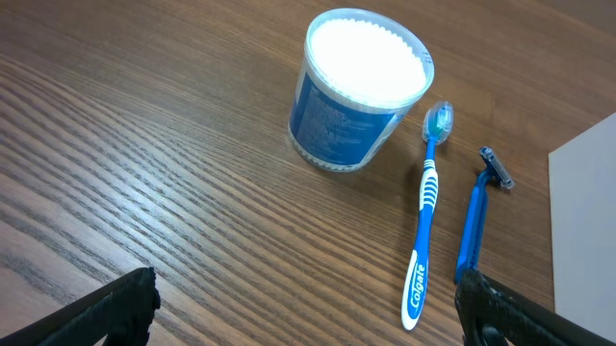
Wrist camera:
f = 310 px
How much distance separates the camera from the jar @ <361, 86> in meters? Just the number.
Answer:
0.177
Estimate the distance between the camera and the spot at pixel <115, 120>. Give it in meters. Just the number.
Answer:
0.222
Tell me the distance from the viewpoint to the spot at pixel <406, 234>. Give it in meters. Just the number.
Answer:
0.224
